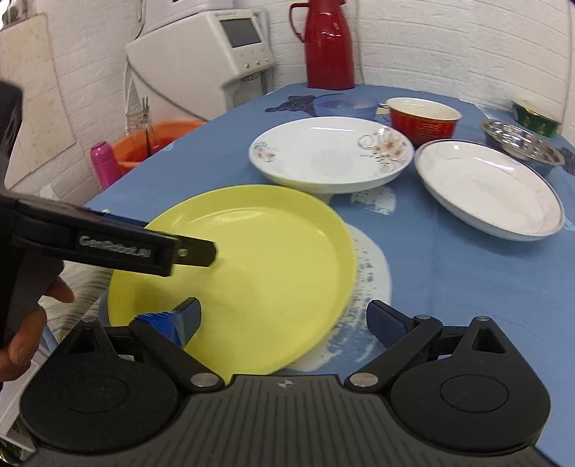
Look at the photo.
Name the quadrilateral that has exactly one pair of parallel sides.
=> A trapezoid (trapezium)
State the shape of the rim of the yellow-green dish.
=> Round
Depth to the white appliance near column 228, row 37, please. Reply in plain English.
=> Estimated at 23.3 inches.
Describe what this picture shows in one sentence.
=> A black gripper reaches toward a yellow-green dish on a blue-topped table, with white plates, bowls and a red pitcher further back.
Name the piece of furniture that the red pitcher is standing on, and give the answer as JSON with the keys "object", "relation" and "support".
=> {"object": "red pitcher", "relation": "on", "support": "table"}
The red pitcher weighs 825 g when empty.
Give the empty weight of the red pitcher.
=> The red pitcher weighs 825 g when empty.
